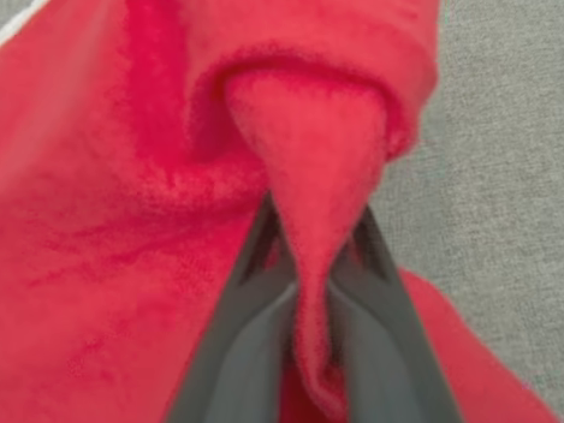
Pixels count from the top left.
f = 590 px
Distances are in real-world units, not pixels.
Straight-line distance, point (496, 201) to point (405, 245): 3.6 cm.
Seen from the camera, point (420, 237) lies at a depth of 19.8 cm.
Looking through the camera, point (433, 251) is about 19.6 cm away.
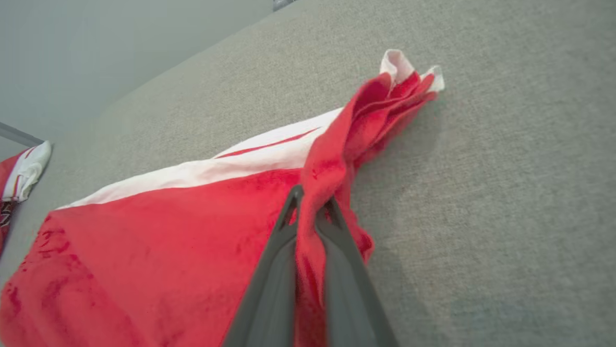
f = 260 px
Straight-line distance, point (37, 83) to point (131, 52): 31.4 cm.
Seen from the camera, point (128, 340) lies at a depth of 14.1 cm.
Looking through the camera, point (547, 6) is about 15.3 cm away.
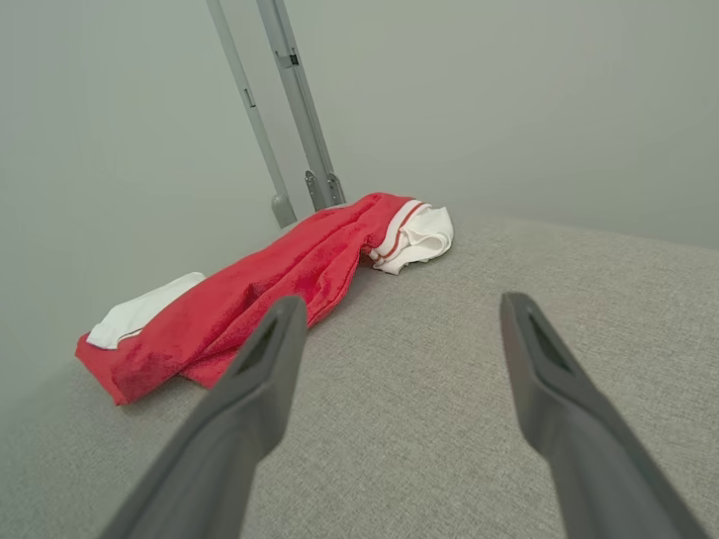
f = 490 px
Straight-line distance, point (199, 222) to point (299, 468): 72.1 cm.
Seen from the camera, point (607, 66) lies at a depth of 60.8 cm.
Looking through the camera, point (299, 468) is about 27.9 cm away.
